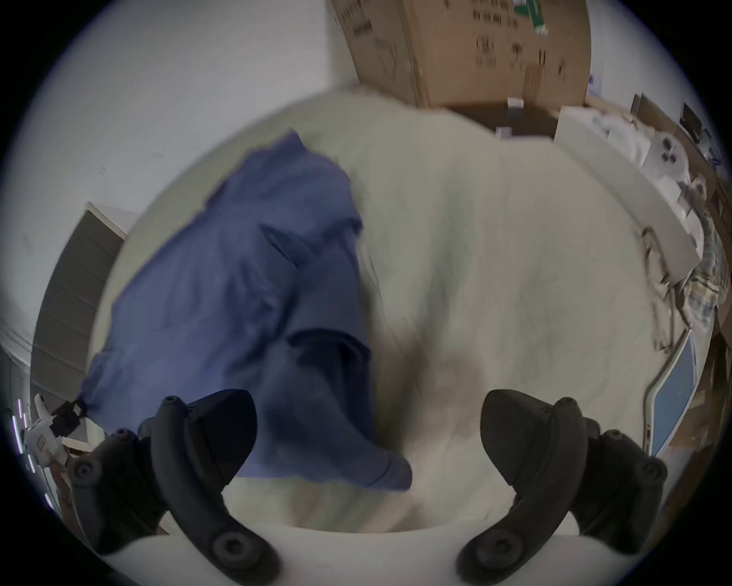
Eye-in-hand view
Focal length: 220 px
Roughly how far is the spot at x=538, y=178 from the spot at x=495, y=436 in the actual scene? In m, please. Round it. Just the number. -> 0.24
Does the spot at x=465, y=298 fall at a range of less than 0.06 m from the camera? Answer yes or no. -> No.
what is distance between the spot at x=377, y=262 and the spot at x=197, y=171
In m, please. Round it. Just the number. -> 0.71
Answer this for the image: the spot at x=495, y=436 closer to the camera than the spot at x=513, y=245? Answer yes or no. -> Yes.
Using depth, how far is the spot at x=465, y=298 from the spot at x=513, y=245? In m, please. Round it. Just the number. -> 0.06
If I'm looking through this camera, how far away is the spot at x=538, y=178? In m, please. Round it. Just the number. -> 0.16
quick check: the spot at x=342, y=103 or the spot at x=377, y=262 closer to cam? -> spot at x=377, y=262
